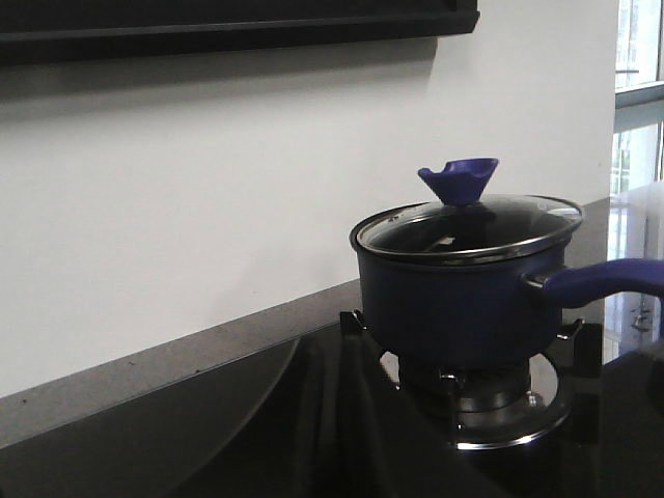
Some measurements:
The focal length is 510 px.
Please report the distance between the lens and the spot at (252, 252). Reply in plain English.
The camera is 0.61m from the spot at (252, 252).

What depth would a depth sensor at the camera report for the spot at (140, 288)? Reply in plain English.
Roughly 0.55m from the viewpoint.

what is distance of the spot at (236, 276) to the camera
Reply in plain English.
It's roughly 0.60m from the lens.

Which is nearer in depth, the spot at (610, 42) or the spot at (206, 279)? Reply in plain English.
Pretty sure it's the spot at (206, 279).

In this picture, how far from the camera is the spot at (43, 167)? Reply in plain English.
The camera is 0.48m from the spot at (43, 167).

